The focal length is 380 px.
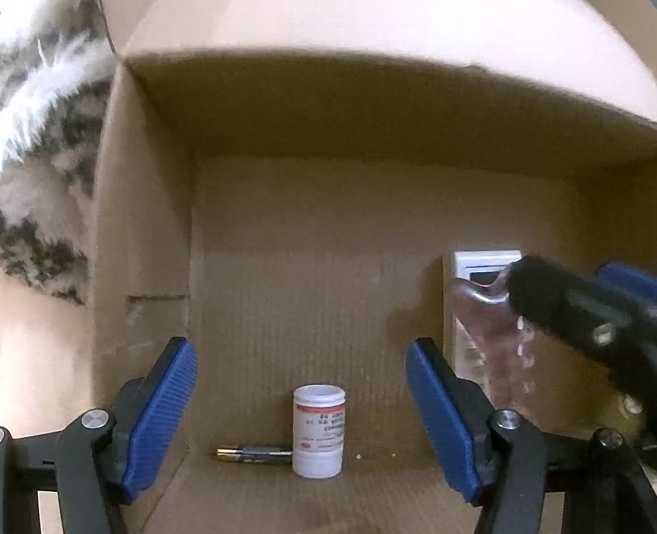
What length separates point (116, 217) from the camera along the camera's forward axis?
11.2 centimetres

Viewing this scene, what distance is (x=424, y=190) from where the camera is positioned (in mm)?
217

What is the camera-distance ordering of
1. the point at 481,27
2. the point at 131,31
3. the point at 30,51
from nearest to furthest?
1. the point at 131,31
2. the point at 481,27
3. the point at 30,51

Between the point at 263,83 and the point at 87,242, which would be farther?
the point at 87,242

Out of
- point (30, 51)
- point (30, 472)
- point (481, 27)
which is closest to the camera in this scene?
point (30, 472)

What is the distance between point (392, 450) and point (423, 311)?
0.084 m

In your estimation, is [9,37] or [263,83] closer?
[263,83]

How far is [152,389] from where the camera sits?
0.272 feet

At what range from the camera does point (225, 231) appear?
206 millimetres

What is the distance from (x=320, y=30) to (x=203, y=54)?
41mm

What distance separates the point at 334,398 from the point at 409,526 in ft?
0.249

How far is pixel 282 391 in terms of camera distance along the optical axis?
0.668ft

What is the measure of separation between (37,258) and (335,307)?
0.195 metres

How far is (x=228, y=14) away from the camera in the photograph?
114 millimetres

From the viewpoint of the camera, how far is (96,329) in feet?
0.329

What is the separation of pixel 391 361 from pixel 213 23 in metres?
0.188

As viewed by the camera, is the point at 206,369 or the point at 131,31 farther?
the point at 206,369

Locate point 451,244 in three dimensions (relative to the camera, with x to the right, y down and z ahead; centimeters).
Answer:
(7.3, -1.2, 21.8)

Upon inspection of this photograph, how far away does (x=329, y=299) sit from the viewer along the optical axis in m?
0.210

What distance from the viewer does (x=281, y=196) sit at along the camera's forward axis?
210 mm

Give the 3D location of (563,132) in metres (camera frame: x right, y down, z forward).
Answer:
(0.115, -0.062, 0.152)

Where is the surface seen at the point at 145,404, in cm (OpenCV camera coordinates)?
(-4.1, 3.3, 7.7)

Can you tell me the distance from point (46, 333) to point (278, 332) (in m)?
0.161
